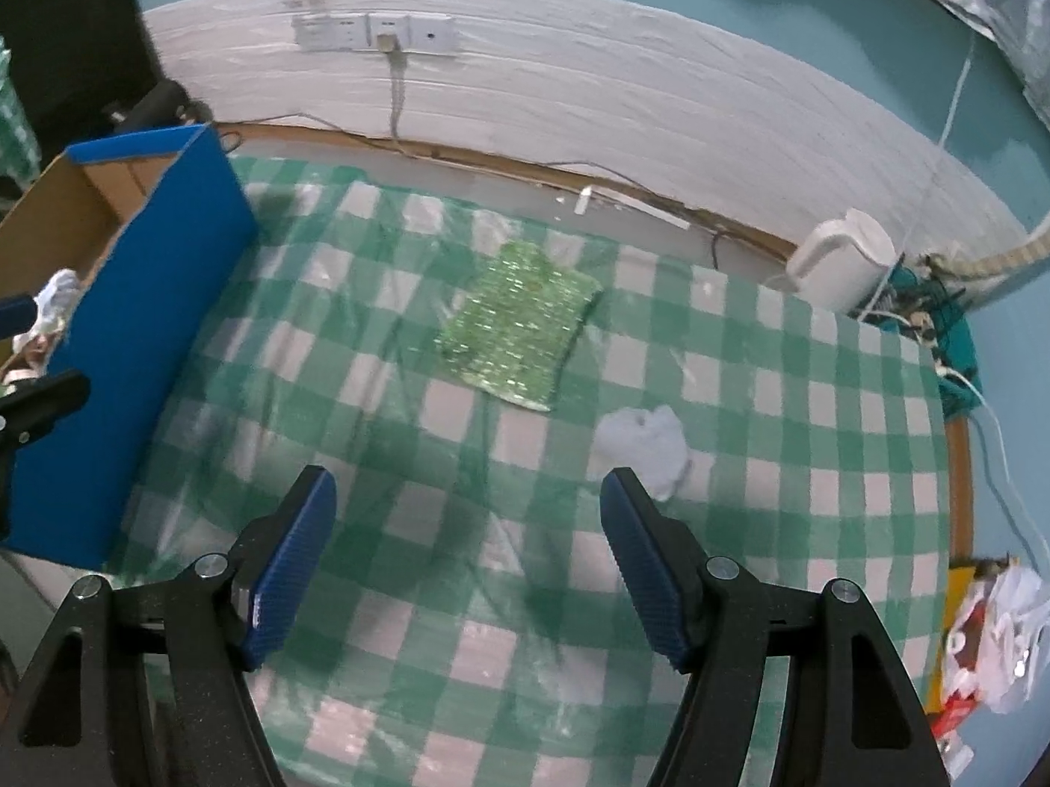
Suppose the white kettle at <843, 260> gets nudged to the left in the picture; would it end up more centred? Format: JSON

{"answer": "yes"}

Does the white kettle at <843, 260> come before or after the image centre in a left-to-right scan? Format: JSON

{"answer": "after"}

